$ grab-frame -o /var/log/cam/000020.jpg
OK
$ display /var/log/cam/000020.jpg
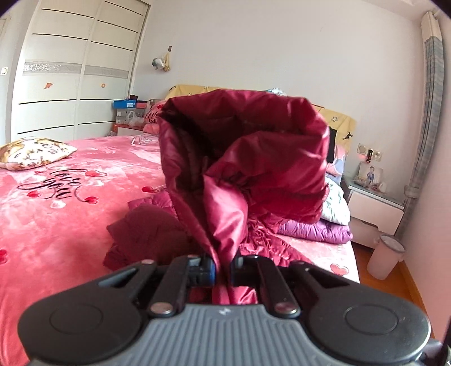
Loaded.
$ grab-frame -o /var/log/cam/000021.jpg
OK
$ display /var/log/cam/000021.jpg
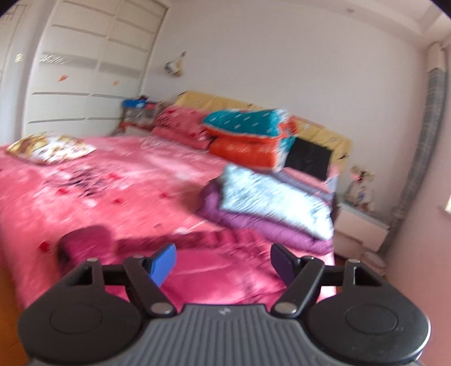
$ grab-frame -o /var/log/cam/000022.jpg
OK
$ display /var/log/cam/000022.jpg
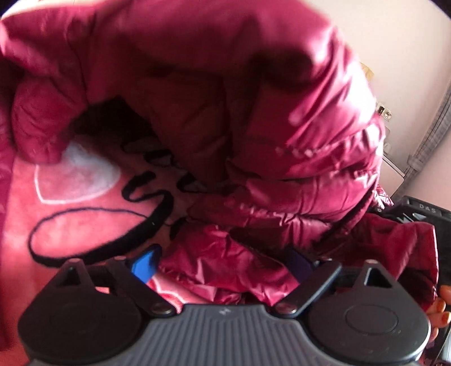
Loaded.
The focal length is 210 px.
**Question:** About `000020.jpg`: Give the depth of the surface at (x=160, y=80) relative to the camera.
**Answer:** Seen from the camera, the surface at (x=160, y=80) lies at a depth of 2.11 meters.

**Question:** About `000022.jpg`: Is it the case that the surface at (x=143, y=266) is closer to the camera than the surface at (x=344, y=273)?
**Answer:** no

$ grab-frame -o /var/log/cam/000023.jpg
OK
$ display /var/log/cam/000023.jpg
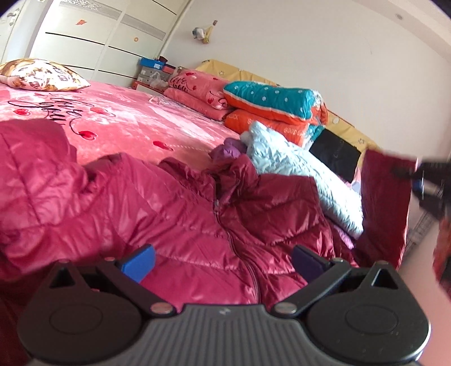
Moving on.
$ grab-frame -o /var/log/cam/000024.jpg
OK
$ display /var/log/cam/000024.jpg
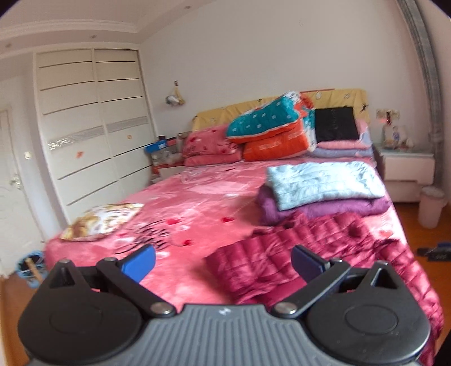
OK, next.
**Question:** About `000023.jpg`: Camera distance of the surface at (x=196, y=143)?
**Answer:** Looking through the camera, the surface at (x=196, y=143) is about 0.67 meters away.

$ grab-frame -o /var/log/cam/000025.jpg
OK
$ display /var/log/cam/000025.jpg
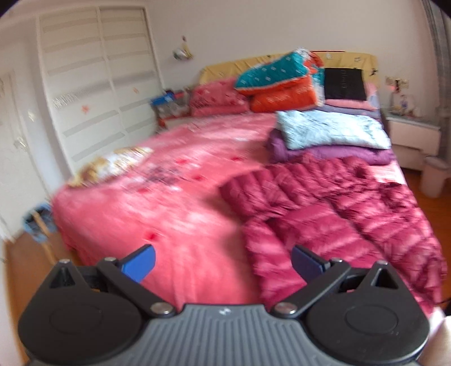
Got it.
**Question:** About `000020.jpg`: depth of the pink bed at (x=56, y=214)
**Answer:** The estimated depth of the pink bed at (x=56, y=214) from the camera is 0.38 meters.

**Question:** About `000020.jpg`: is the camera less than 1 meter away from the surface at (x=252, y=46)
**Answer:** no

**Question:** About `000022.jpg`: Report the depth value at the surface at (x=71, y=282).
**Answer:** Looking through the camera, the surface at (x=71, y=282) is about 0.07 meters away.

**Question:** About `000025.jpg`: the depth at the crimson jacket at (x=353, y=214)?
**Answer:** Looking through the camera, the crimson jacket at (x=353, y=214) is about 0.41 meters away.

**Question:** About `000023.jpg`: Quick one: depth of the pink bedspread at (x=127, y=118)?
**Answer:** The z-distance from the camera to the pink bedspread at (x=127, y=118) is 0.56 meters.

